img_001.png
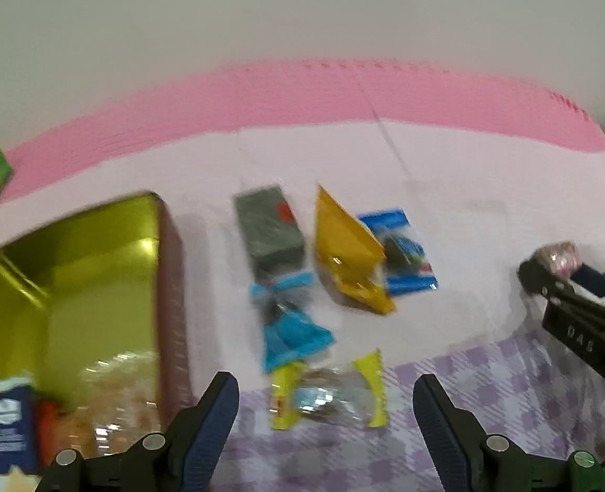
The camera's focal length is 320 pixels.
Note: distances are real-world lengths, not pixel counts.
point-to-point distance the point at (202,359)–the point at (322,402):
7 cm
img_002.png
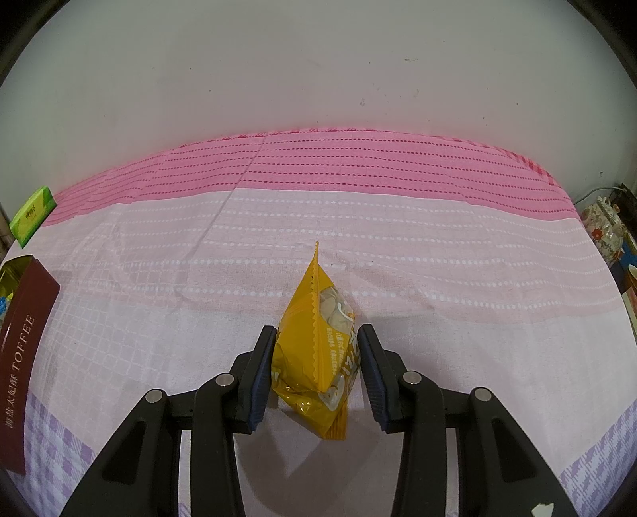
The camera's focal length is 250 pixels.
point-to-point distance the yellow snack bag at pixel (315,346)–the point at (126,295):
15 cm
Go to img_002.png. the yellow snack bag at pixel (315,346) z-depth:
8 cm
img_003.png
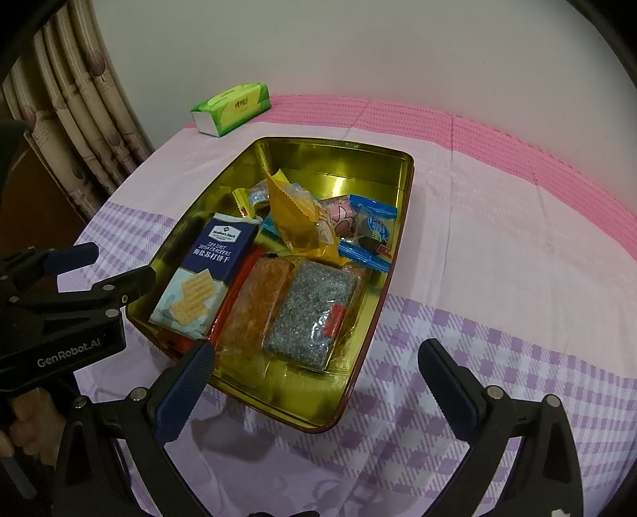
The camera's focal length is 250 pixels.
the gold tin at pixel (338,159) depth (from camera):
22 cm
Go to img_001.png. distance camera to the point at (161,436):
7 cm
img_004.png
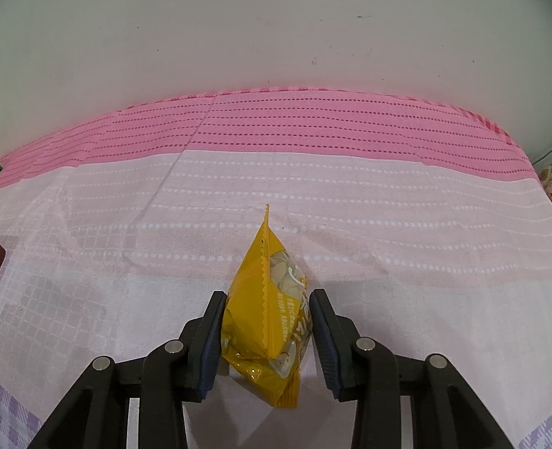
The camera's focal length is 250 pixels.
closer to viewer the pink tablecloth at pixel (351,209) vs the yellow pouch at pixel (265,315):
the yellow pouch
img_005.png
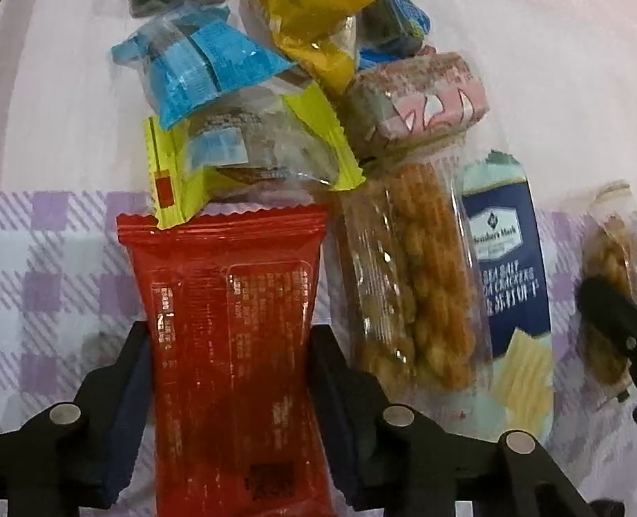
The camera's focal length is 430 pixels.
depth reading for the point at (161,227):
10 cm
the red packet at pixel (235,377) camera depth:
11 cm
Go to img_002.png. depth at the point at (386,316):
12 cm
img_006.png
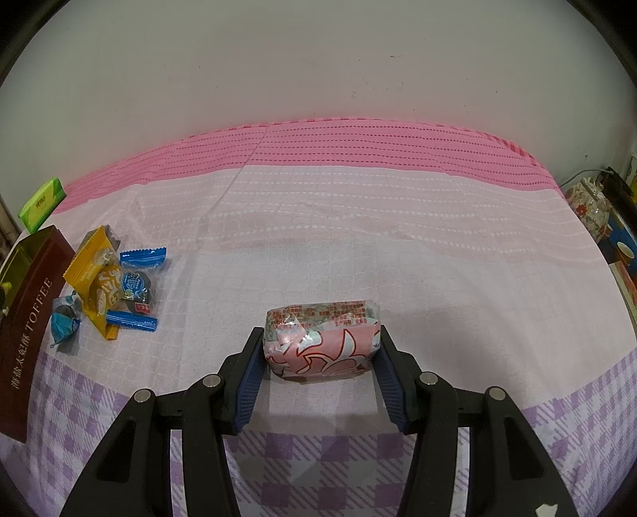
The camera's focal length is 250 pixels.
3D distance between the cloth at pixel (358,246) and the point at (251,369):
10 cm
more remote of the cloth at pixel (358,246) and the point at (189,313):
the cloth at pixel (358,246)
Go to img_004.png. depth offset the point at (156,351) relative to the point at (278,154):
-13 cm
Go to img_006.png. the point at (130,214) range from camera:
20 cm
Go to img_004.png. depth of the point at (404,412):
8 cm
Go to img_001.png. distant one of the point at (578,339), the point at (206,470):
the point at (578,339)
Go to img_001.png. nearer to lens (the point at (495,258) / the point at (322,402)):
the point at (322,402)
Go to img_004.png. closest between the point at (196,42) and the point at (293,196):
the point at (293,196)
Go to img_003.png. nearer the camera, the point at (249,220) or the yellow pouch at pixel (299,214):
the yellow pouch at pixel (299,214)
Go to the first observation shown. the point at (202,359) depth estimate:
17 cm
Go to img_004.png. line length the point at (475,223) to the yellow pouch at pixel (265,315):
18 cm
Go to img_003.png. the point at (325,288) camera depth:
14 cm
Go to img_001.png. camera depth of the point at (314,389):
16 cm
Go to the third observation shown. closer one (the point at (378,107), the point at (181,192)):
the point at (181,192)
